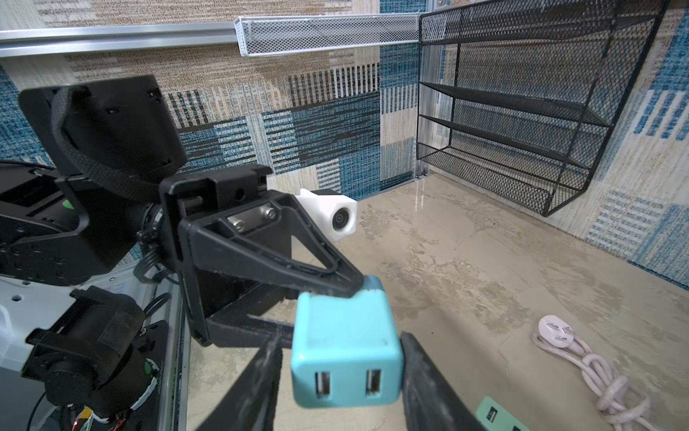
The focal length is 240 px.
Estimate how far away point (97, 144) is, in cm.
14.0
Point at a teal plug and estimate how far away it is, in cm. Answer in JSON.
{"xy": [348, 358], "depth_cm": 8.0}
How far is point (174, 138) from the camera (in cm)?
17.5
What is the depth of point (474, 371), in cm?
30.7
